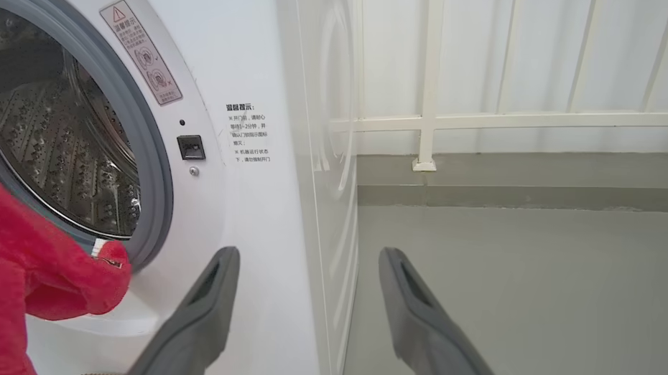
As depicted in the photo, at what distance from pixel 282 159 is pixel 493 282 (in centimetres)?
73.1

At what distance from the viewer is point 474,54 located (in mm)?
1228

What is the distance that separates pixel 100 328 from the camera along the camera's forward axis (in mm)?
432

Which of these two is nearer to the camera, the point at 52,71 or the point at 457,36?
the point at 52,71

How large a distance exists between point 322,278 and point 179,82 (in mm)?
244

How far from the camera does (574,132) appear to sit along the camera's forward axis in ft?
4.231

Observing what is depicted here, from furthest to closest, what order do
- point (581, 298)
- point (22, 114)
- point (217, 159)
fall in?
point (581, 298) → point (22, 114) → point (217, 159)

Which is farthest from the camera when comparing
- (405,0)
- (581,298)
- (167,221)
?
(405,0)

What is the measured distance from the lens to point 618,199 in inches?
42.41

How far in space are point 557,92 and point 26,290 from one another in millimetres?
1411

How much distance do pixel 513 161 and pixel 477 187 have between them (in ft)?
0.770

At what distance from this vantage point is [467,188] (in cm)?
113.8

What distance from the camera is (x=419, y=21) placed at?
1203 mm

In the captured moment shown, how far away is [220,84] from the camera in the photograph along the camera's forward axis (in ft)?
0.878

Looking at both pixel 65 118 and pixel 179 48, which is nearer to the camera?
pixel 179 48

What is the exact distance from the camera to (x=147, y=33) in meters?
0.277

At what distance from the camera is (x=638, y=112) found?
1.139 meters

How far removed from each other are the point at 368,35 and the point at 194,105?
1059 millimetres

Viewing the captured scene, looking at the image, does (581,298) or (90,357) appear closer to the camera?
(90,357)

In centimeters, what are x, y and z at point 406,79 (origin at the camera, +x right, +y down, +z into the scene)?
(24.0, -36.2, 127.8)

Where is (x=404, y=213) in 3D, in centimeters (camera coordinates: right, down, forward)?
(21.7, 8.5, 114.7)

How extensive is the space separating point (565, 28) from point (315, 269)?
46.79 inches

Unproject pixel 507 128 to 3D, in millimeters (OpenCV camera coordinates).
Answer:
(596, -200, 1317)
